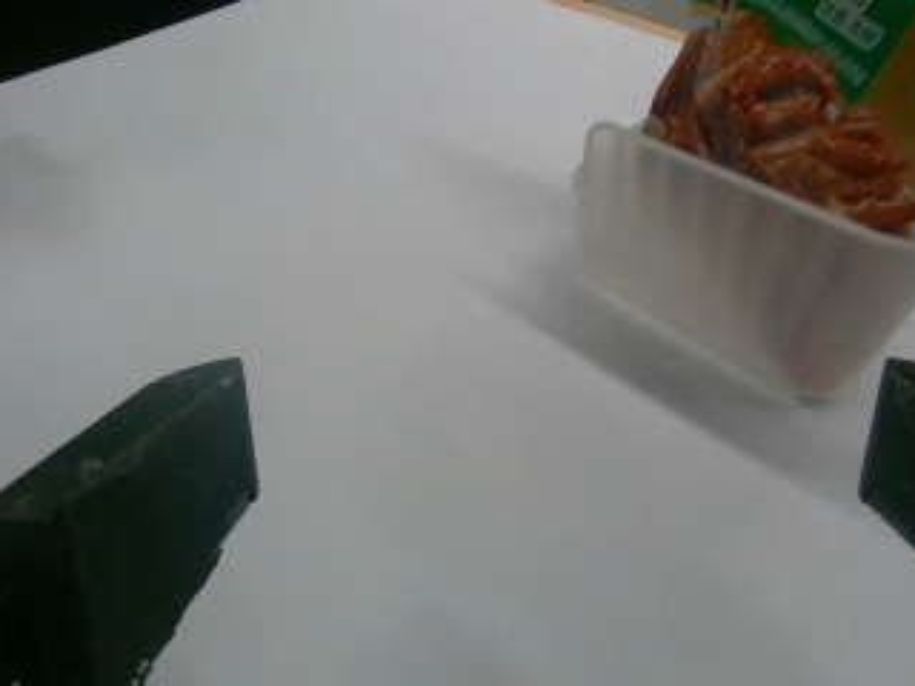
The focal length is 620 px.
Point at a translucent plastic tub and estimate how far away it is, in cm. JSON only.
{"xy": [787, 290], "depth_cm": 22.0}
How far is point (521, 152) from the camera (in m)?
0.377
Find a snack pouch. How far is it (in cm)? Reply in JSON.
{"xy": [893, 107], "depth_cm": 19.5}
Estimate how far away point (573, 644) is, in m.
0.199
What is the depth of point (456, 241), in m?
0.324
